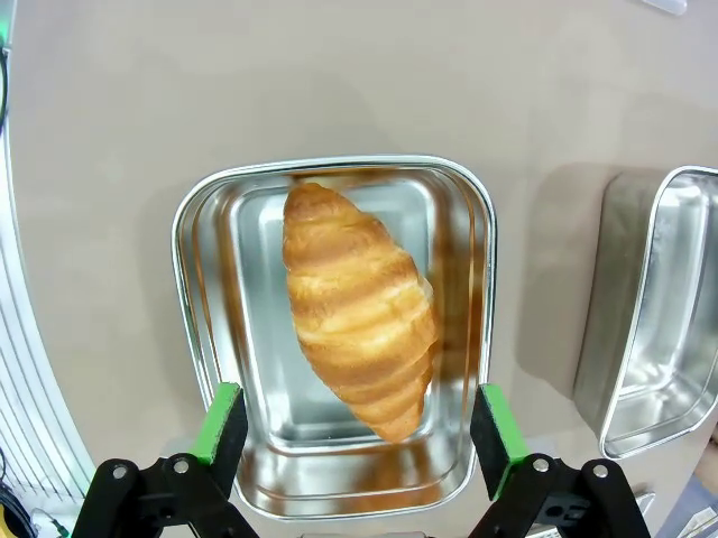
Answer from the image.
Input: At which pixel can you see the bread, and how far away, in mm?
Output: (359, 308), 167 millimetres
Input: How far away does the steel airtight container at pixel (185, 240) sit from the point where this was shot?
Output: around 151 millimetres
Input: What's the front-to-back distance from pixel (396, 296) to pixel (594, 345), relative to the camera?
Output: around 51 millimetres
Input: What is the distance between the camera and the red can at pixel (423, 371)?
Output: I can't find the red can in this picture.
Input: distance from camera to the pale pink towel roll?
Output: I can't find the pale pink towel roll in this picture.
